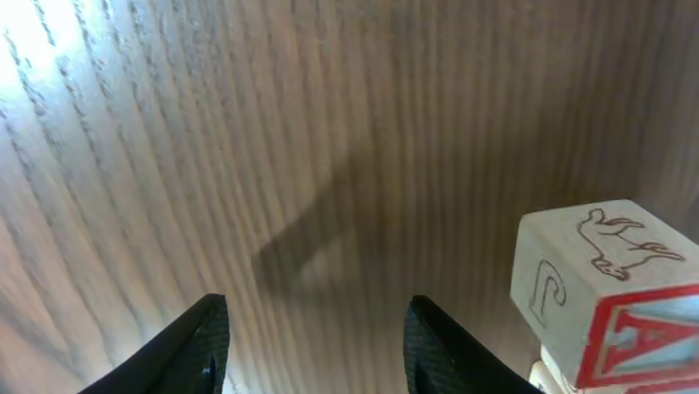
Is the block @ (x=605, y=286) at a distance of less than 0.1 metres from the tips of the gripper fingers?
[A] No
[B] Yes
[B] Yes
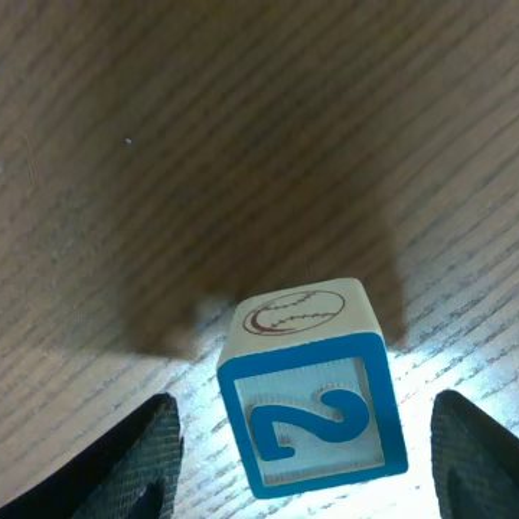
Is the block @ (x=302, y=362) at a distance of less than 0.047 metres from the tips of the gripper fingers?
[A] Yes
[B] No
[A] Yes
